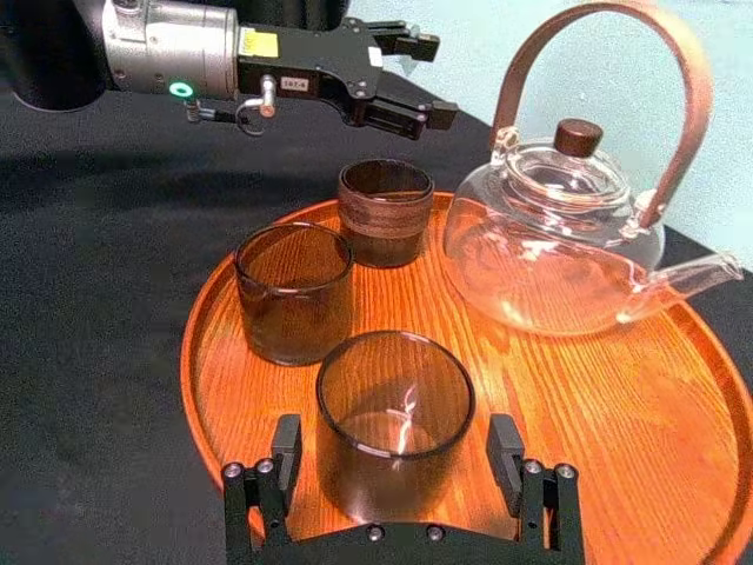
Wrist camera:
Checking: how far is the teapot at <553, 247> from the tray at <641, 403>?
a. 10 cm
b. 6 cm
a.
What depth does the camera see the thick-rimmed brown cup at <393, 187> at?
a. 55 cm
b. 119 cm
c. 81 cm
d. 38 cm
d.
How wide is the thick-rimmed brown cup at <393, 187> from the gripper's point of view?
a. 7 cm
b. 4 cm
a.
